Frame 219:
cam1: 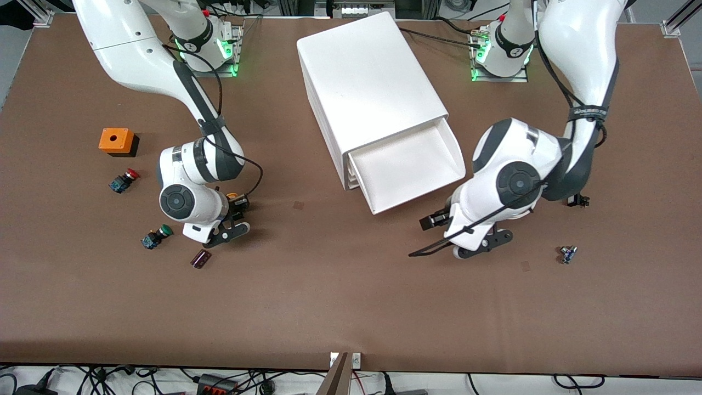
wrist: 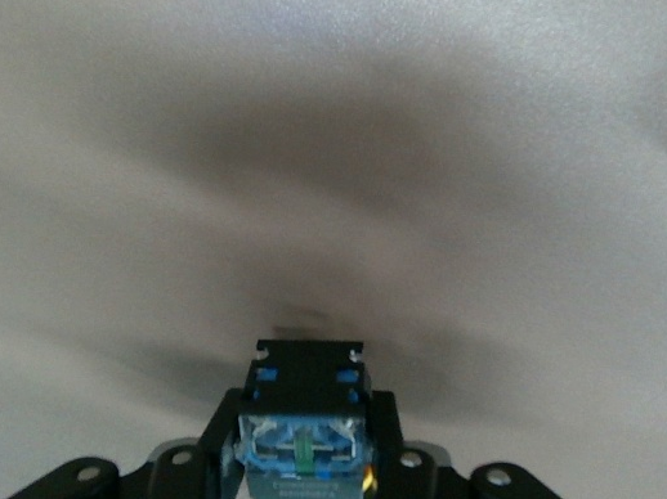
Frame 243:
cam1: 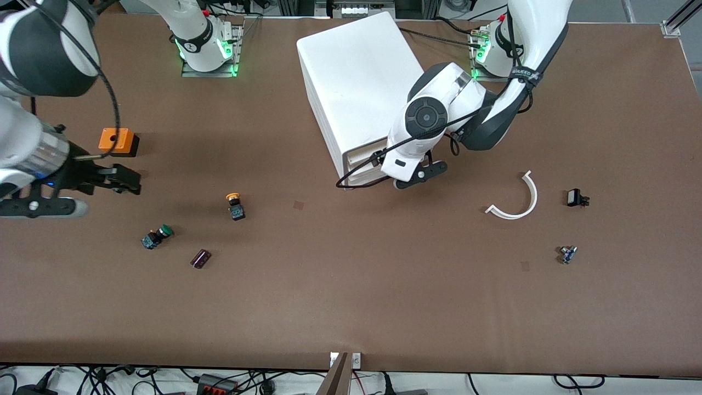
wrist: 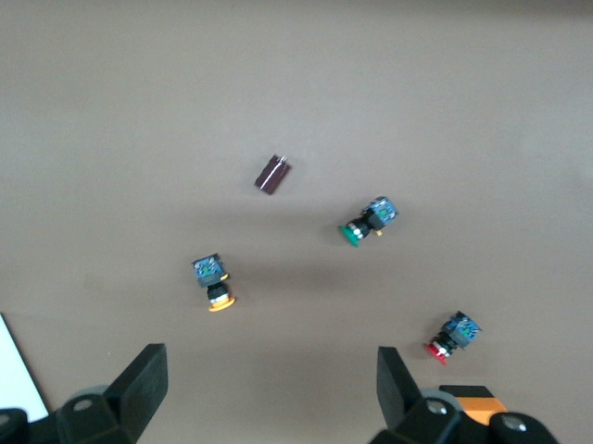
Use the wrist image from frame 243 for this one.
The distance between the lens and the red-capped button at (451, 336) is 0.530 metres.
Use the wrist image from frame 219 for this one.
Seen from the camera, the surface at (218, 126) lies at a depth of 0.141 metres.
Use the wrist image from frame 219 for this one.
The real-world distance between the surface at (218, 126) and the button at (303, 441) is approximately 0.089 metres.
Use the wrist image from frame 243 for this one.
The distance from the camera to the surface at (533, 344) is 0.557 metres.
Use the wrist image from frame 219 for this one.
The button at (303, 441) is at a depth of 0.131 metres.
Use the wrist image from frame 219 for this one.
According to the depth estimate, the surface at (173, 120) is 0.142 metres from the camera.
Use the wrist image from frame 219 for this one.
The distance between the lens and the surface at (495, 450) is 0.171 metres.
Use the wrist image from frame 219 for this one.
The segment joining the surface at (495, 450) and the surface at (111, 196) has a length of 0.151 metres.
